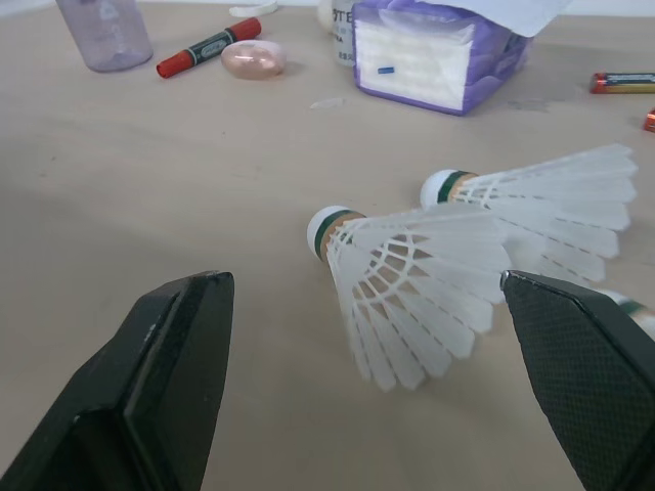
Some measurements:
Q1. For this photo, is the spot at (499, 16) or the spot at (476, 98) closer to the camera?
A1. Pretty sure it's the spot at (499, 16).

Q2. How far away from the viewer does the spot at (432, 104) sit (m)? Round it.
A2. Approximately 0.28m.

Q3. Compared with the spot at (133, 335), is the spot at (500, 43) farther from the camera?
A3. yes

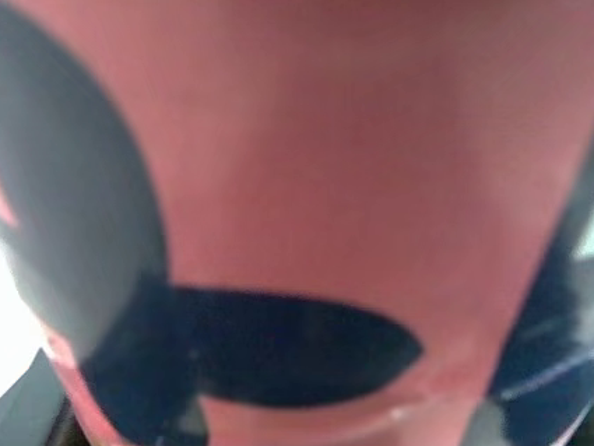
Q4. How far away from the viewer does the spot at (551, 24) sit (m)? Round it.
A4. Approximately 0.04m.

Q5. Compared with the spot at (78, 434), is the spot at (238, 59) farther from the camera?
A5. no

